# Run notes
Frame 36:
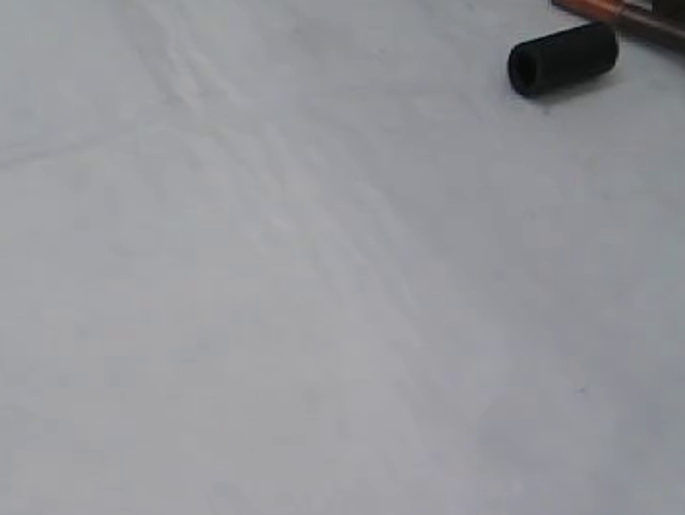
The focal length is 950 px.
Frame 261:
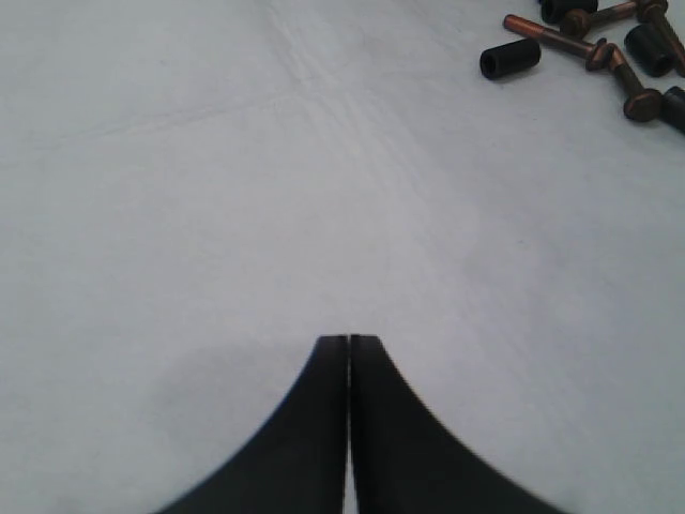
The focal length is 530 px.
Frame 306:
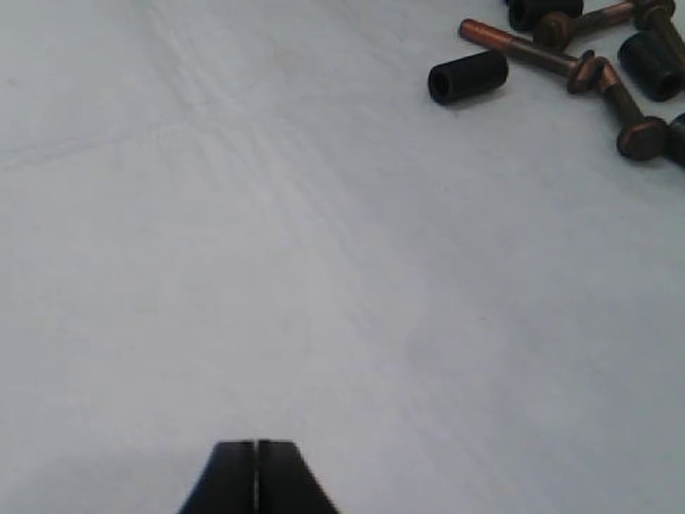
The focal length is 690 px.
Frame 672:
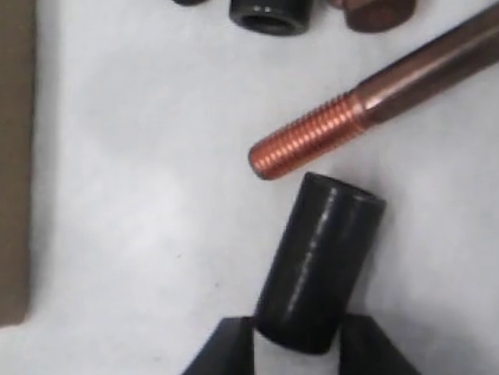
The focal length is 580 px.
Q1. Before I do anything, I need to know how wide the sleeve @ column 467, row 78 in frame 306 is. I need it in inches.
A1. 0.8 inches

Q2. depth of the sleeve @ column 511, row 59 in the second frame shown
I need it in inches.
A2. 13.0 inches

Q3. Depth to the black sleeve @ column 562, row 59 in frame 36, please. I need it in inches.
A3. 13.0 inches

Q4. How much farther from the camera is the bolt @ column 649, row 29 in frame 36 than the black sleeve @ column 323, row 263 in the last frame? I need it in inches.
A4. 9.3 inches

